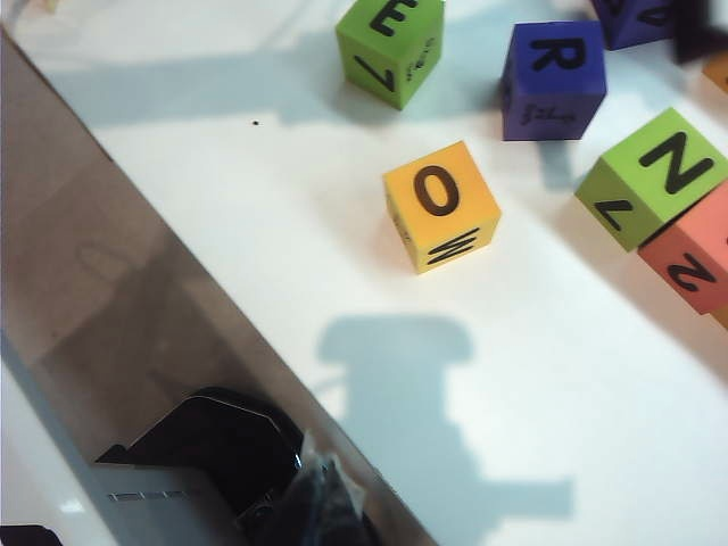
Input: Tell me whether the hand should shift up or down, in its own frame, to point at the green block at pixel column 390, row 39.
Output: up
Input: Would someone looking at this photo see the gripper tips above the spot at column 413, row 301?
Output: nope
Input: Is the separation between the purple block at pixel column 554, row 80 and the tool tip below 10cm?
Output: nope
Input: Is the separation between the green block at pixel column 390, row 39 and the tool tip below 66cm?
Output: yep
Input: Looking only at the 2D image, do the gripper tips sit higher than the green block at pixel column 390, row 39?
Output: nope
